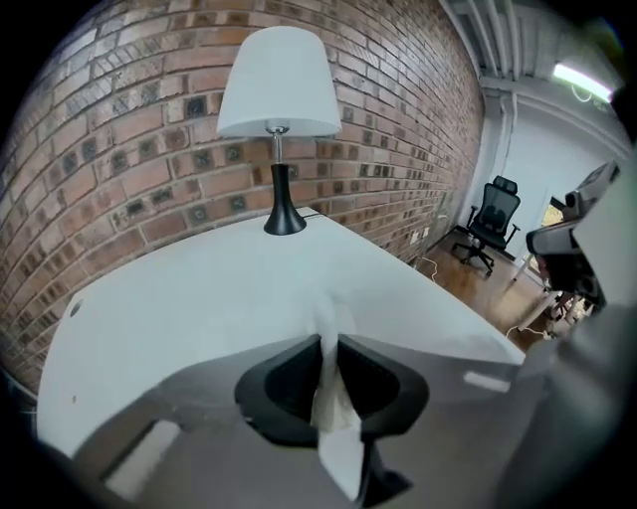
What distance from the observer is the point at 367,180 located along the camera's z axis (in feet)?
1.777

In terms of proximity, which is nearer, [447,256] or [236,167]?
[236,167]

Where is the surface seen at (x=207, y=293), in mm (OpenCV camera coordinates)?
(-160, 47, 175)

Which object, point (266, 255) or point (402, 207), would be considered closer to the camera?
point (266, 255)

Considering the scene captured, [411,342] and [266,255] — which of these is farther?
[266,255]

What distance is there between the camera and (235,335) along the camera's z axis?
135mm

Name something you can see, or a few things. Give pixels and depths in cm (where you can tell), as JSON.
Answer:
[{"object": "black office chair", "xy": [490, 224]}, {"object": "white tissue", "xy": [328, 321]}, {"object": "white-shaded lamp", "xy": [280, 100]}, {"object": "white table", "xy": [200, 289], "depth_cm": 17.9}]

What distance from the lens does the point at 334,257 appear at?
0.246 metres

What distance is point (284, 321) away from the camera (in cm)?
15.4

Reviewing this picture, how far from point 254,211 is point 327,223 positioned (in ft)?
0.662

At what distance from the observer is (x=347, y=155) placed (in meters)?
0.436

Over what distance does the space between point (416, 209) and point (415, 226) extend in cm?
16.6

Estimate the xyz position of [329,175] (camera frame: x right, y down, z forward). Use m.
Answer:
(0.020, -0.271, 0.444)

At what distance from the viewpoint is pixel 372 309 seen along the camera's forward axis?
0.552 ft

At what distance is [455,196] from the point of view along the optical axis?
1397mm

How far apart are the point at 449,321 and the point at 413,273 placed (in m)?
0.091

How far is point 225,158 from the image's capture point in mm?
267

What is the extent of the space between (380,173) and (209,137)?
0.598m
